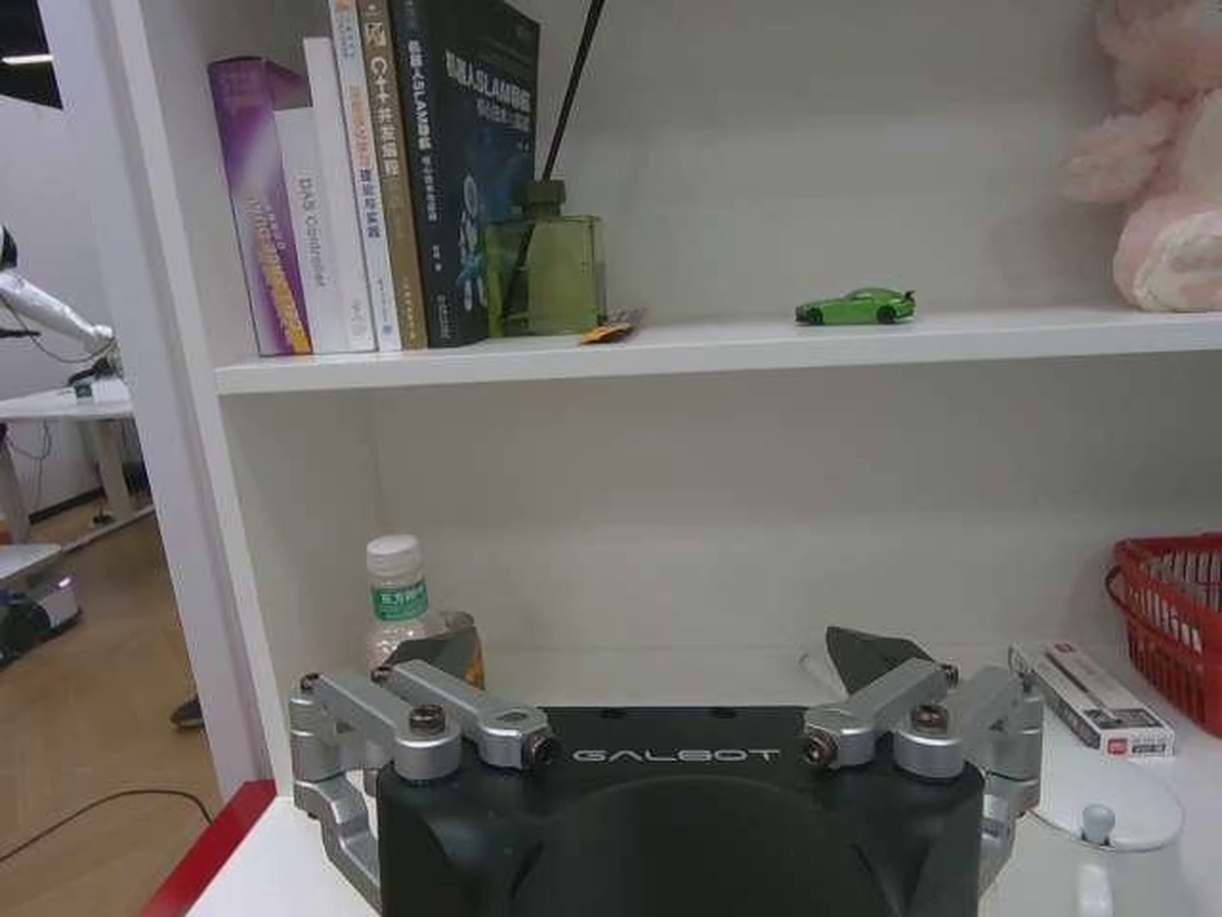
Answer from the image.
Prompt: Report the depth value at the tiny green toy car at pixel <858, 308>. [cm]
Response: 52.4 cm.

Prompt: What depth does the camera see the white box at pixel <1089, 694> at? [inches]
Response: 24.9 in.

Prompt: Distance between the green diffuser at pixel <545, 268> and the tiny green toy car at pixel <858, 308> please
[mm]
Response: 235 mm.

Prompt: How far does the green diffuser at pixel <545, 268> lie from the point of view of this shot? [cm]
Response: 58.1 cm.

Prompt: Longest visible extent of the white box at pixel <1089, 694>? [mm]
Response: 142 mm.

